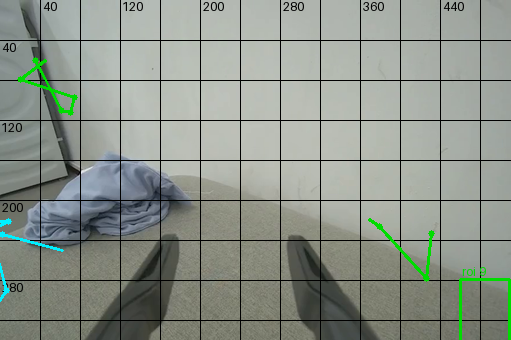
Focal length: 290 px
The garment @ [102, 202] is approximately 4.4 inches in width.
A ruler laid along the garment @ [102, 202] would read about 8.5 inches.
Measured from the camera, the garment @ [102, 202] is 15.5 inches away.
